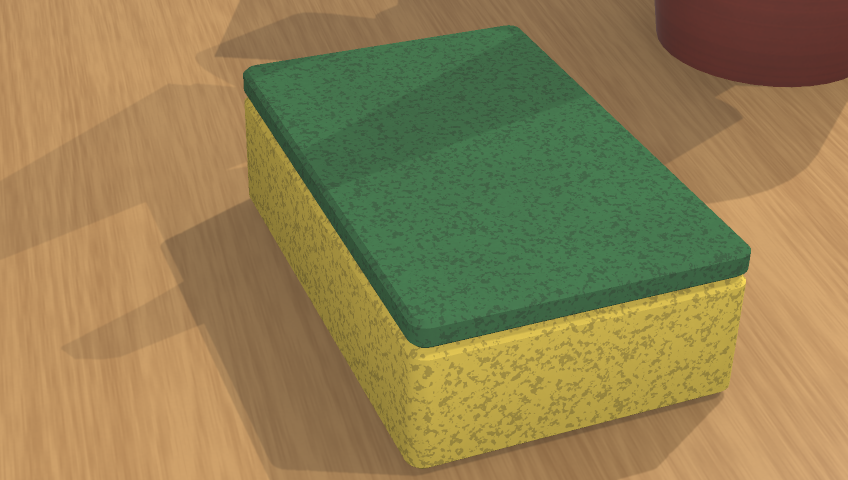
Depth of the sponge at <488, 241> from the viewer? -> 11.2 in.
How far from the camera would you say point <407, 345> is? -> 10.6 in.
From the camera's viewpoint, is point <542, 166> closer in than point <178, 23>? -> Yes.
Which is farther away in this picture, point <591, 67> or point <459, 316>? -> Point <591, 67>.
